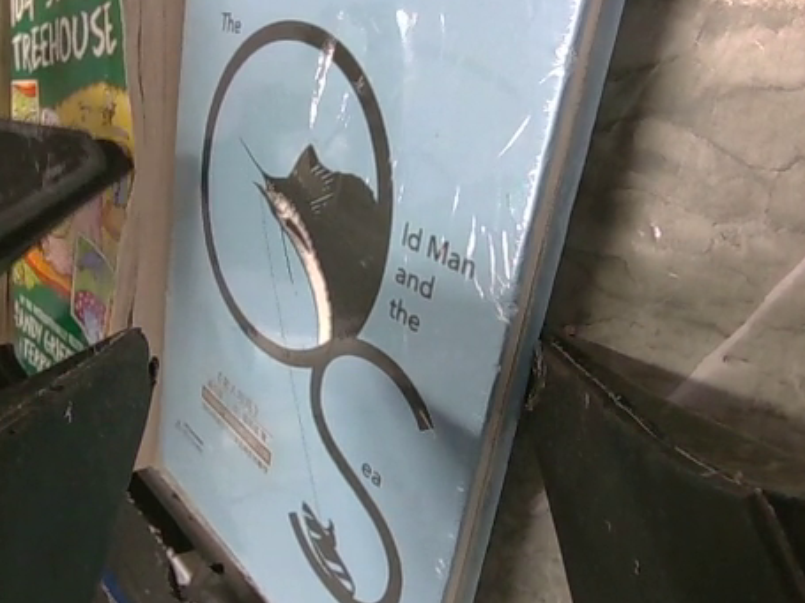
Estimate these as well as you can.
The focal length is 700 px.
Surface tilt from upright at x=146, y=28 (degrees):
8
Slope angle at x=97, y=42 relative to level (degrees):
3
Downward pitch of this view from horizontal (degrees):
45
